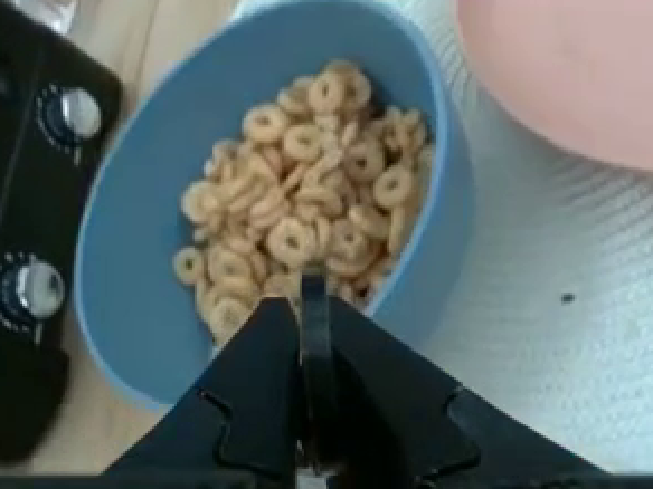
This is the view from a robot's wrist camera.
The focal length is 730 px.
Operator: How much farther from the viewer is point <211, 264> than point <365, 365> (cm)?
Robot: around 18.5 centimeters
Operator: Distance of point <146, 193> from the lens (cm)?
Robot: around 29.1 centimeters
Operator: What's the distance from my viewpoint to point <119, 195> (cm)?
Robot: around 28.4 centimeters
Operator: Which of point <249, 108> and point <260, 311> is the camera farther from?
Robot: point <249, 108>
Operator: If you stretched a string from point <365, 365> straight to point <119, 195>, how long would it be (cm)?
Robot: around 22.2 centimeters
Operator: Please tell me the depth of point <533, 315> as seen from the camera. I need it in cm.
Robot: around 23.7 centimeters
